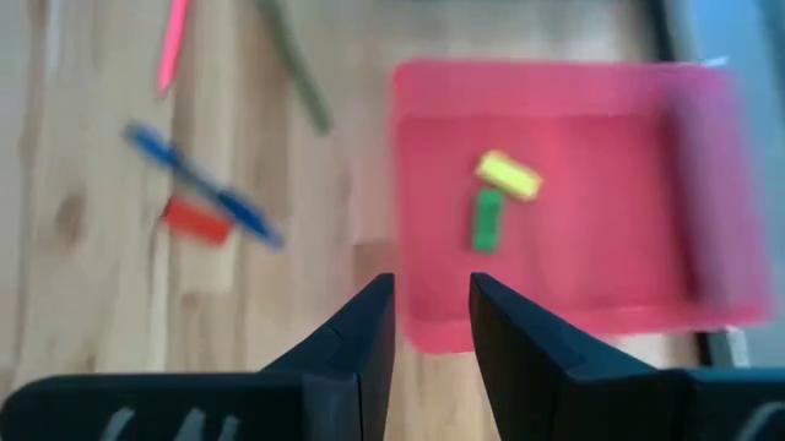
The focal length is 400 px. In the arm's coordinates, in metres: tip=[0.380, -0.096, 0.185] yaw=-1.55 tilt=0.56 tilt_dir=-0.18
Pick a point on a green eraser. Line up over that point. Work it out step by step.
Green eraser: pixel (487, 221)
Going straight down, the gripper lands at: (383, 294)
Error right in the image ≈ 0.080 m
Error up in the image ≈ 0.056 m
Image right, in the arm's axes = (cos(yaw), sin(yaw)) = (cos(-1.55), sin(-1.55)) = (0.021, -1.000)
Image up, in the arm's axes = (-sin(yaw), cos(yaw)) = (1.000, 0.021)
Move = error right · image right + error up · image up = 0.080 · (0.021, -1.000) + 0.056 · (1.000, 0.021) = (0.058, -0.079) m
Goal = tip + move = (0.380, -0.096) + (0.058, -0.079) = (0.438, -0.175) m
Length of the move = √(0.058² + (-0.079)²) = 0.098 m
Already lined up (within 0.02 m)? 0.098 ≥ 0.02, so no
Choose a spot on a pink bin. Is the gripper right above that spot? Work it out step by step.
Pink bin: pixel (589, 246)
Going straight down, the gripper lands at: (383, 294)
Error right in the image ≈ 0.170 m
Error up in the image ≈ 0.038 m
Image right, in the arm's axes = (cos(yaw), sin(yaw)) = (cos(-1.55), sin(-1.55)) = (0.021, -1.000)
Image up, in the arm's axes = (-sin(yaw), cos(yaw)) = (1.000, 0.021)
Move = error right · image right + error up · image up = 0.170 · (0.021, -1.000) + 0.038 · (1.000, 0.021) = (0.042, -0.169) m
Goal = tip + move = (0.380, -0.096) + (0.042, -0.169) = (0.422, -0.265) m
Length of the move = √(0.042² + (-0.169)²) = 0.174 m
Lined up (within 0.02 m)? 0.174 ≥ 0.02, so no
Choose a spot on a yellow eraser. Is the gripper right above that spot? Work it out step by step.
Yellow eraser: pixel (509, 174)
Going straight down, the gripper lands at: (383, 294)
Error right in the image ≈ 0.099 m
Error up in the image ≈ 0.094 m
Image right, in the arm's axes = (cos(yaw), sin(yaw)) = (cos(-1.55), sin(-1.55)) = (0.021, -1.000)
Image up, in the arm's axes = (-sin(yaw), cos(yaw)) = (1.000, 0.021)
Move = error right · image right + error up · image up = 0.099 · (0.021, -1.000) + 0.094 · (1.000, 0.021) = (0.096, -0.097) m
Goal = tip + move = (0.380, -0.096) + (0.096, -0.097) = (0.476, -0.193) m
Length of the move = √(0.096² + (-0.097)²) = 0.136 m
Lined up (within 0.02 m)? 0.136 ≥ 0.02, so no
